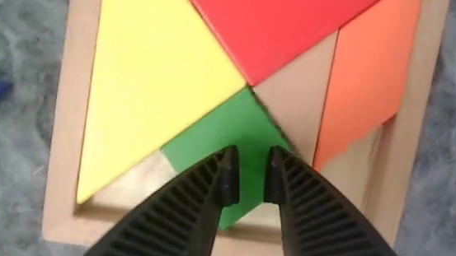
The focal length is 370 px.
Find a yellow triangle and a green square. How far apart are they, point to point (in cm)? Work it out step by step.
Yellow triangle: pixel (164, 72), depth ≈ 12.7 cm
Green square: pixel (239, 123), depth ≈ 12.9 cm
Difference in the image plane ≈ 3.1 cm
Depth difference = 12.9 - 12.7 = 0.2 cm
Distance = √(difference in the image plane² + depth difference²) = √(3.1² + 0.2²) = 3.1 cm
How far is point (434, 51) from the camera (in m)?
0.13
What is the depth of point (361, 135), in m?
0.13
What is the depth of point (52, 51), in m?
0.13
